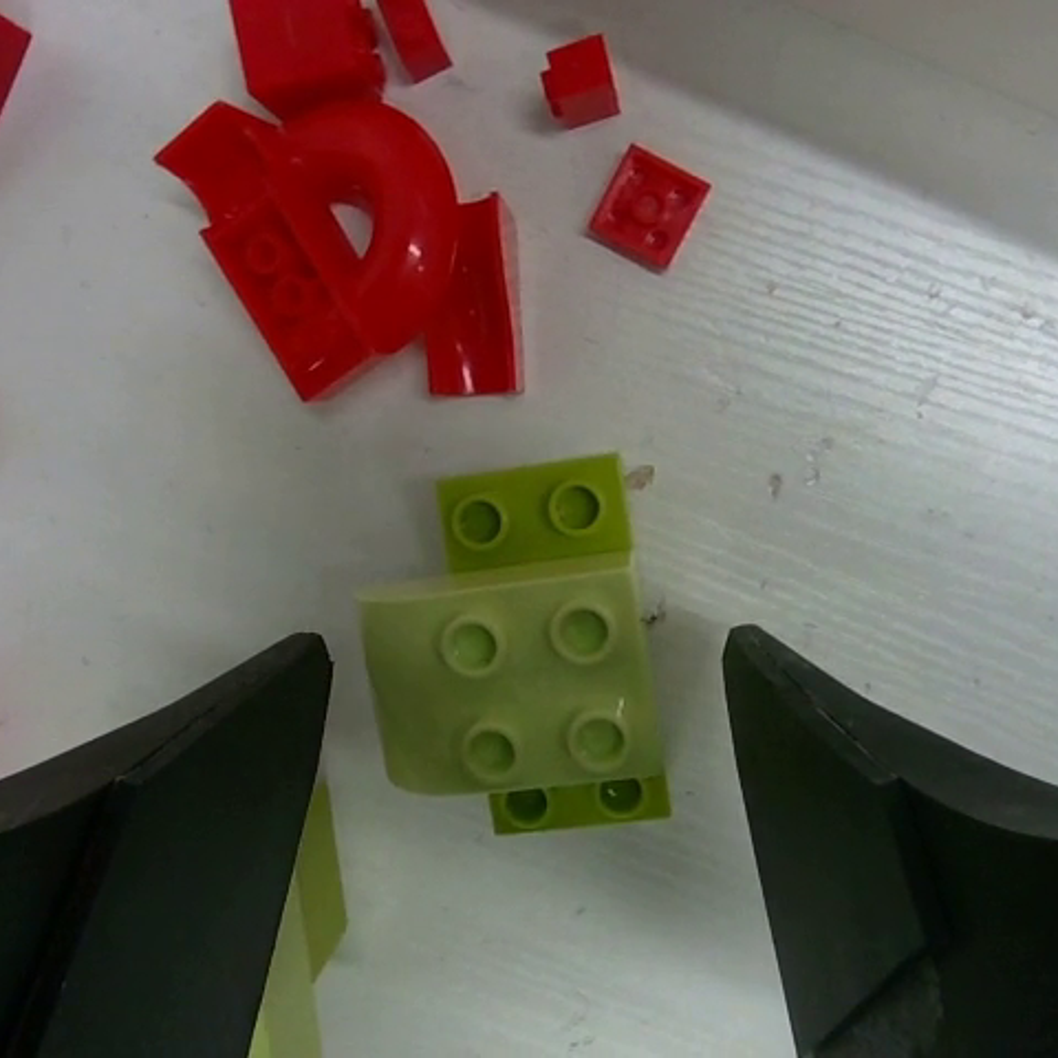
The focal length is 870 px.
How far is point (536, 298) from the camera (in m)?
0.159
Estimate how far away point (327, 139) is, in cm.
14.5
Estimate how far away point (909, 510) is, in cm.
15.7
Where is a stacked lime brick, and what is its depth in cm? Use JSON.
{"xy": [519, 649], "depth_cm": 12.7}
